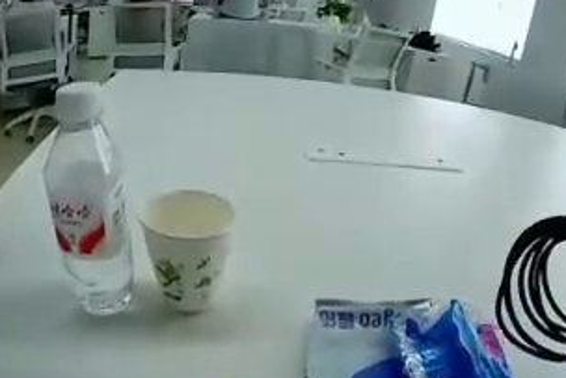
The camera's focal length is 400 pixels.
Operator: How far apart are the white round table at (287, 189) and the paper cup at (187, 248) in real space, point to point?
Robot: Around 26.6 cm
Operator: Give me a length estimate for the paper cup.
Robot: Around 9.4 cm
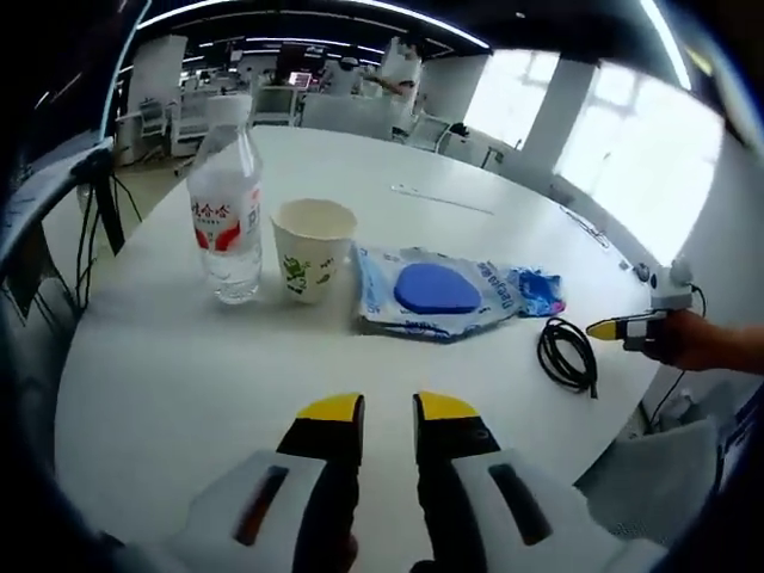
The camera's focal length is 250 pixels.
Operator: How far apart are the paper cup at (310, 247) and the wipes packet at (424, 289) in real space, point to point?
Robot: Around 14.0 cm
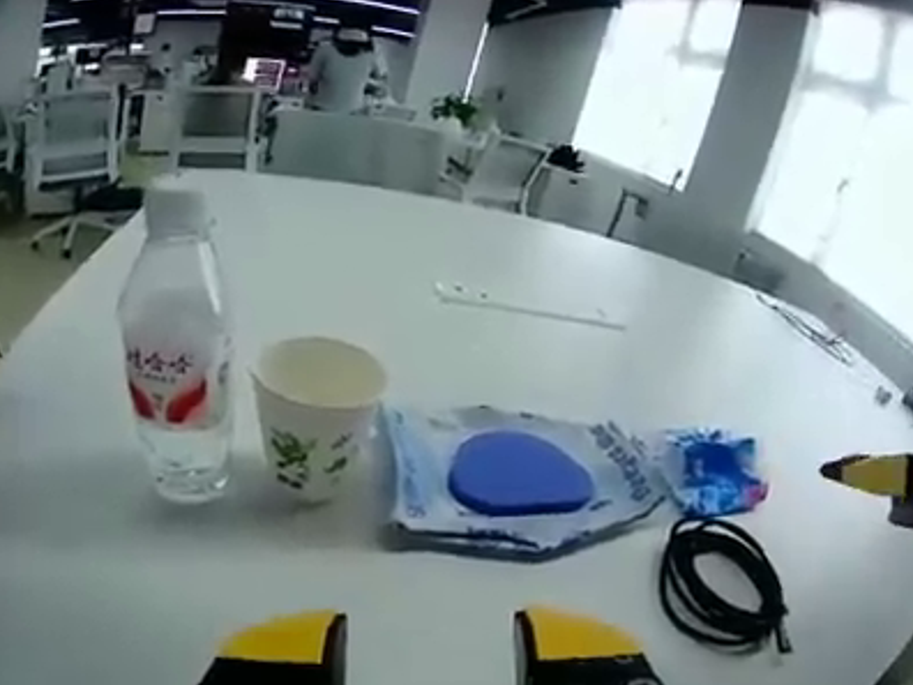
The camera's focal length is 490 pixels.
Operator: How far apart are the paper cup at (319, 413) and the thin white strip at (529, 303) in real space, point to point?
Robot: Around 47.0 cm
